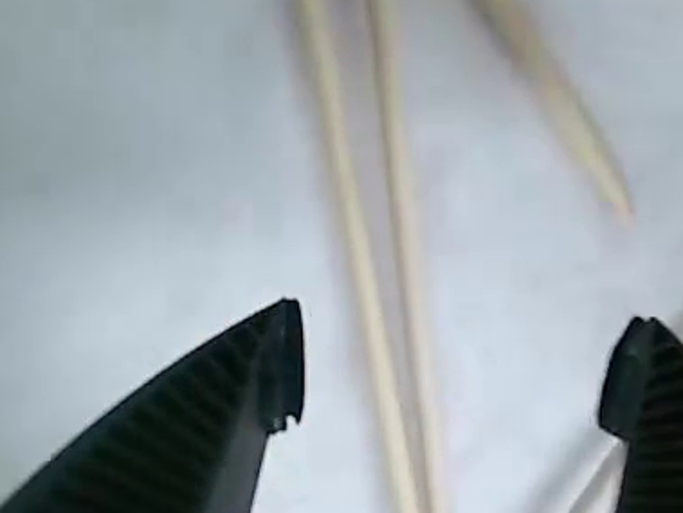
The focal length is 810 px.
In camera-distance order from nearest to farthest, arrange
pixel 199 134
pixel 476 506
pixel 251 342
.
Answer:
pixel 251 342, pixel 199 134, pixel 476 506

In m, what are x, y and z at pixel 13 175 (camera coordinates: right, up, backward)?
(-0.062, 0.015, -0.155)

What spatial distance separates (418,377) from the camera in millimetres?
175

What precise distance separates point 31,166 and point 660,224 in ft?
0.42

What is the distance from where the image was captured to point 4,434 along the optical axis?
166 millimetres

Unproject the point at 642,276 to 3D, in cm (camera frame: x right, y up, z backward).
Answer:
(6.6, -0.4, -17.7)

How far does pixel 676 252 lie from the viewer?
0.579ft

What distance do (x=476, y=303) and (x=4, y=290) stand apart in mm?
95

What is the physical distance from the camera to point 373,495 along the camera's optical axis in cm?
18.0

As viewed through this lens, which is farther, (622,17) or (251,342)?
(622,17)

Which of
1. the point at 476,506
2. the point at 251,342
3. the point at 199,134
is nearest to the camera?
the point at 251,342

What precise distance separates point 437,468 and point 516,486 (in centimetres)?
1.9

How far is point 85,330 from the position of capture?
164 mm

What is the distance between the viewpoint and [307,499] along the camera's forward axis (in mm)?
178

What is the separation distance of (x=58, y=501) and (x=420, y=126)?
0.335ft

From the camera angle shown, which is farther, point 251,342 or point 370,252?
point 370,252

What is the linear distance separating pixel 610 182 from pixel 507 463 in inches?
2.60

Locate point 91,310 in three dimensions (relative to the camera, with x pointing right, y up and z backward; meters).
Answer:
(-0.050, -0.011, -0.163)

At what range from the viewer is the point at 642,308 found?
17.9 cm

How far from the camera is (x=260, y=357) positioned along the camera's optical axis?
0.385 feet

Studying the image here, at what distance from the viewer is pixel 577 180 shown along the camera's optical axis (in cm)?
17.0

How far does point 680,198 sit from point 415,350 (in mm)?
65

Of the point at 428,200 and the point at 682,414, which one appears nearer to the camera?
the point at 682,414
